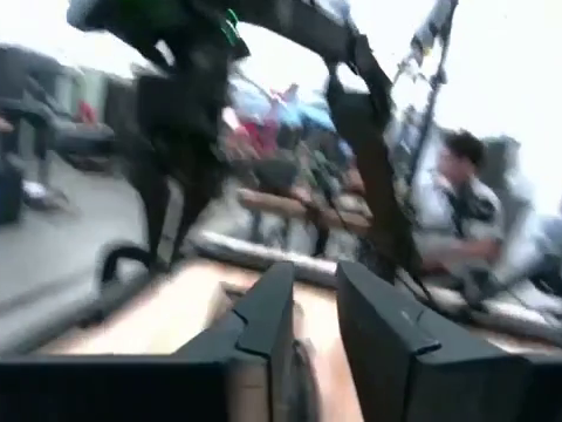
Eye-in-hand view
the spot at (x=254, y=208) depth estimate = 69.4 in
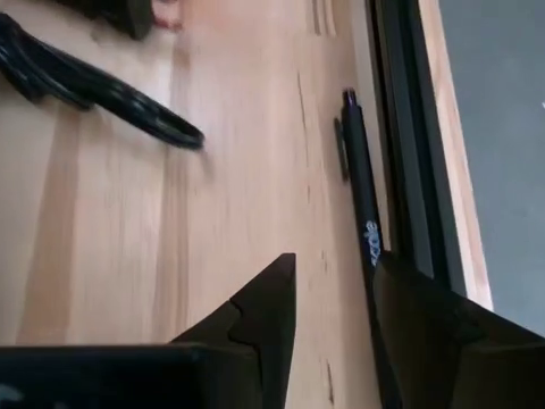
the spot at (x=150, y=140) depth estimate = 6.3 in
